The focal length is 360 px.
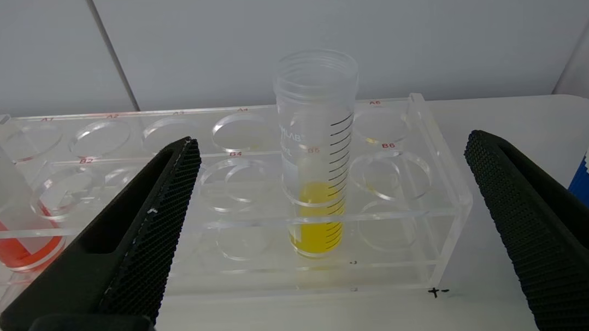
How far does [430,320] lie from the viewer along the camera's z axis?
178 mm

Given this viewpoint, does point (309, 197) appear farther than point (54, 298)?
Yes

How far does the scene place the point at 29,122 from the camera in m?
0.205

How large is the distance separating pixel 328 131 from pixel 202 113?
100 mm

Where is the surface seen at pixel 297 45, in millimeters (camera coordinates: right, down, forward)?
(3, -100, 294)

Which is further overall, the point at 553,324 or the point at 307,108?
the point at 307,108

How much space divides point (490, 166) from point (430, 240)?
10.7 cm

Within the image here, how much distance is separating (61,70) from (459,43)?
339mm

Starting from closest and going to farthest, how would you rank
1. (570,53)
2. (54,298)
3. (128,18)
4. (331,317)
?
(54,298) → (331,317) → (128,18) → (570,53)

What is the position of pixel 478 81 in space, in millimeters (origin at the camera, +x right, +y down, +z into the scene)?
(171, -78, 322)

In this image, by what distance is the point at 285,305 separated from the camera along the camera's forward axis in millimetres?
188

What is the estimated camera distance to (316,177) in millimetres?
139

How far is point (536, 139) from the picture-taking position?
0.272m

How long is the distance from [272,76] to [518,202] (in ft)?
0.824

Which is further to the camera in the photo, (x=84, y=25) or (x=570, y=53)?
(x=570, y=53)

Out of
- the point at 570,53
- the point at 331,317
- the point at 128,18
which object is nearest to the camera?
the point at 331,317

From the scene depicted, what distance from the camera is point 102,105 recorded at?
0.330m

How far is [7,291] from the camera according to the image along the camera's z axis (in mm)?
196

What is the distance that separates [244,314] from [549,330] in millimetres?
141

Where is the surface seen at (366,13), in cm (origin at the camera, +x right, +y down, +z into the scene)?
(5.7, -12.0, 27.8)

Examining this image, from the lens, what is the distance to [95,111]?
1.096 feet

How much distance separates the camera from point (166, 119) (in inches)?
7.81

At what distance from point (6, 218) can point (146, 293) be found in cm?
12.3
